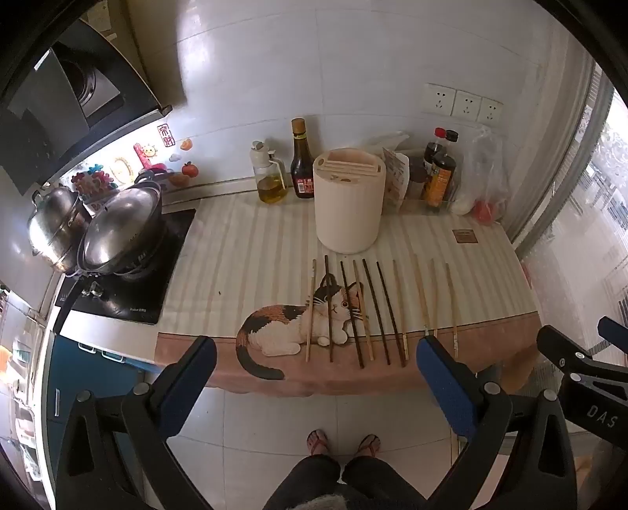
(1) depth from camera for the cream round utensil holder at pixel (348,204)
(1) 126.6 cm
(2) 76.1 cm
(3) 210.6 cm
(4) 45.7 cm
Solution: (4) 45.7 cm
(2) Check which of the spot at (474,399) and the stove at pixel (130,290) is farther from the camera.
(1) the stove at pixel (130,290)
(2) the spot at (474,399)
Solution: (1) the stove at pixel (130,290)
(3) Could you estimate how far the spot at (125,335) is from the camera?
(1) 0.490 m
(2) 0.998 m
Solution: (1) 0.490 m
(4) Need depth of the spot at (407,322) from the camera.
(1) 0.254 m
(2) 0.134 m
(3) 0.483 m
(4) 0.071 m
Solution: (3) 0.483 m
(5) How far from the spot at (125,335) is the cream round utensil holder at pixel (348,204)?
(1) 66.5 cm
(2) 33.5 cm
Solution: (1) 66.5 cm
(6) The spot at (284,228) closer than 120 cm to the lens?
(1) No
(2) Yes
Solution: (2) Yes
